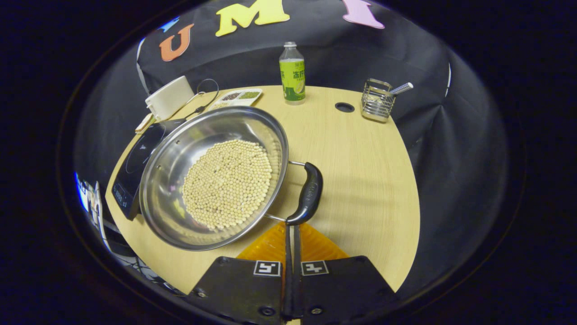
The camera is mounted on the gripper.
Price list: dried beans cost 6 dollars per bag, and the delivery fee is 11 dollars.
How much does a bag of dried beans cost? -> A bag of dried beans costs 6 dollars.
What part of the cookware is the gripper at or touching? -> The pan's black handle
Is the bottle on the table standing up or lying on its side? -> The bottle is standing upright.
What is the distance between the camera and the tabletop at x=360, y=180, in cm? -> 21.7 cm.
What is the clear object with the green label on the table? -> A plastic drink bottle
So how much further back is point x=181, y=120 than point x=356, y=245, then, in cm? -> 15.8 cm.
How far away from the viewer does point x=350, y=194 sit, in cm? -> 20.5 cm.
